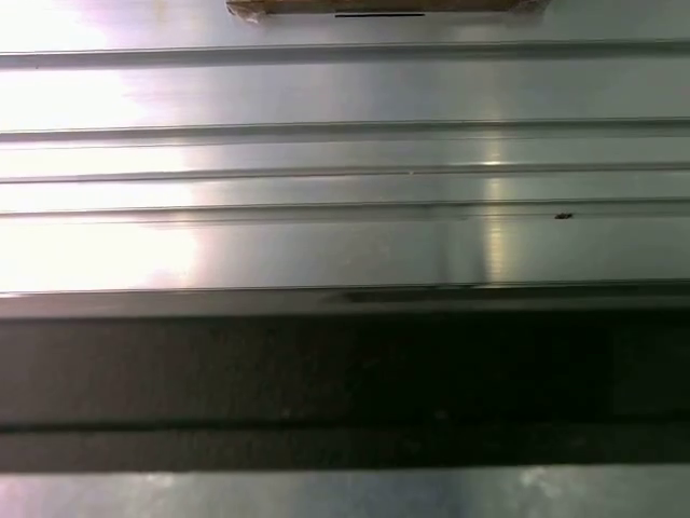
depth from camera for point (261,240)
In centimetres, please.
Roughly 22.3 cm
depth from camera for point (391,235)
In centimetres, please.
Roughly 22.5 cm
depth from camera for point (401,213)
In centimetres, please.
Roughly 22.2 cm
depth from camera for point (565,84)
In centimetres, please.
Roughly 21.1 cm
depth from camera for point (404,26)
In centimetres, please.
Roughly 20.9 cm
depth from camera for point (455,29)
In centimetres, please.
Roughly 20.9 cm
